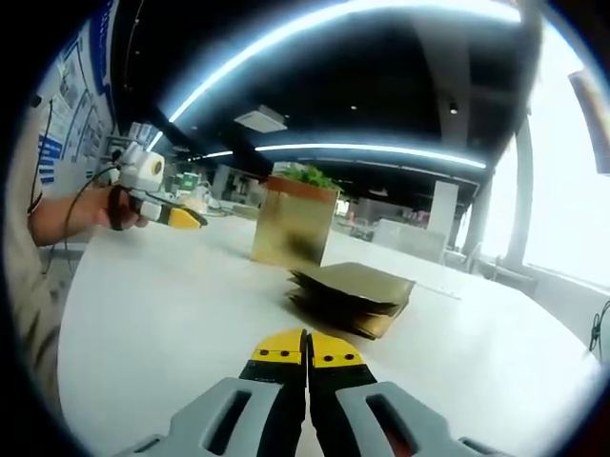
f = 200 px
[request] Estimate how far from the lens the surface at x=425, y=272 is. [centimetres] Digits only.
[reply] 60.4
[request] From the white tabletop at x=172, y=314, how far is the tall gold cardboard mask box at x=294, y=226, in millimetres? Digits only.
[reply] 247
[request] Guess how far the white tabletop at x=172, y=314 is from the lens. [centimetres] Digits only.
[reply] 13.4
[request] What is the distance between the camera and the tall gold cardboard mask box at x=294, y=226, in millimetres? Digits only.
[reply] 347
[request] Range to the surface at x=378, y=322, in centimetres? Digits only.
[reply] 17.6
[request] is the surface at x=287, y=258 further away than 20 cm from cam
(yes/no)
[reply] yes
